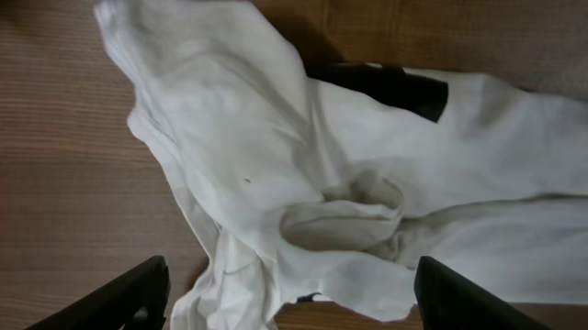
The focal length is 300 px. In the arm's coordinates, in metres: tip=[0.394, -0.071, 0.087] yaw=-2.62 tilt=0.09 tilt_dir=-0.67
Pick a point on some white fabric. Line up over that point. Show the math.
White fabric: pixel (317, 177)
Where the gripper would land: (295, 218)
Error right in the image ≈ 0.009 m
Error up in the image ≈ 0.018 m
Image right, in the arm's axes = (cos(yaw), sin(yaw)) = (cos(-2.62), sin(-2.62)) = (-0.867, -0.498)
Image up, in the arm's axes = (-sin(yaw), cos(yaw)) = (0.498, -0.867)
Move = error right × image right + error up × image up = 0.009 × (-0.867, -0.498) + 0.018 × (0.498, -0.867) = (0.001, -0.020) m
Target = tip + move = (0.394, -0.071) + (0.001, -0.020) = (0.395, -0.091) m
Distance to move = √(0.001² + (-0.020)²) = 0.02002 m
Lined up to begin with (within 0.02 m)? 0.02002 ≥ 0.02, so no
